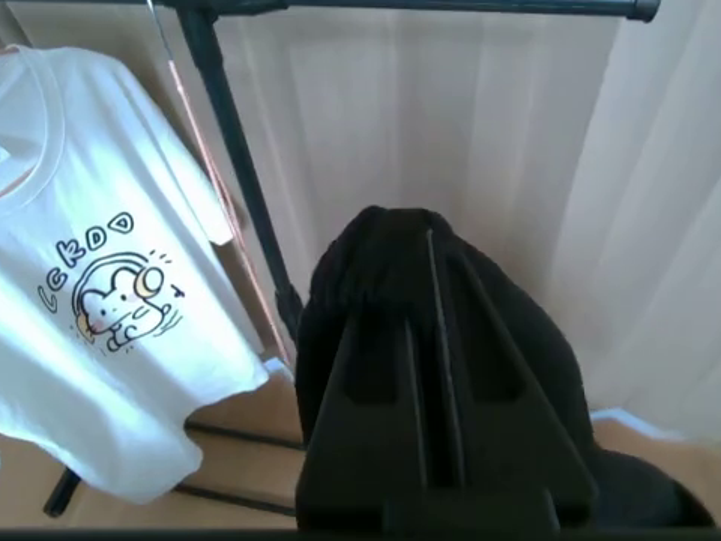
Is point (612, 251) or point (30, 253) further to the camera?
point (612, 251)

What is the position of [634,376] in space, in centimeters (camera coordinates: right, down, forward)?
(61.7, 23.8, 107.2)

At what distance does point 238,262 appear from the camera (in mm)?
956

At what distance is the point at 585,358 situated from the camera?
3.491ft

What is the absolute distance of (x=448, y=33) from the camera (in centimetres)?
55.9

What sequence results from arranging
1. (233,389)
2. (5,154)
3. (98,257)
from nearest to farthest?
(5,154) → (98,257) → (233,389)

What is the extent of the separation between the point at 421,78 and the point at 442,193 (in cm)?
20.2

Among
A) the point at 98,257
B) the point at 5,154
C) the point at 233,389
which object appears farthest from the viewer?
the point at 233,389

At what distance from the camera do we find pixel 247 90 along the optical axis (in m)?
0.691

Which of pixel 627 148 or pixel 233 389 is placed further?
pixel 233 389

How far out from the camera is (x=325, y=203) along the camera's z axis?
0.862m

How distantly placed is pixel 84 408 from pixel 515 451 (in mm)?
780

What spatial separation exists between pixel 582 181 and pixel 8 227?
2.390 ft

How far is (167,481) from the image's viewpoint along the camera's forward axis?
3.028 ft

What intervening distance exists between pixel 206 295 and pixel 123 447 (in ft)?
0.905

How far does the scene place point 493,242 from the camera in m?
0.841

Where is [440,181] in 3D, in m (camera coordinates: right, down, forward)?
(0.125, -0.138, 0.750)

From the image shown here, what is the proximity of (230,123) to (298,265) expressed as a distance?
639 mm

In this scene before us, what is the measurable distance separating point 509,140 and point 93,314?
637 millimetres

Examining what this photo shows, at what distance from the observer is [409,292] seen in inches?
3.88

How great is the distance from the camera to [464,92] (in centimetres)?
61.5

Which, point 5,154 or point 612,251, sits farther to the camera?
point 612,251

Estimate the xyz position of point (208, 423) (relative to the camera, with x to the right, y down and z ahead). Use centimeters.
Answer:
(-41.3, 41.5, 134.2)
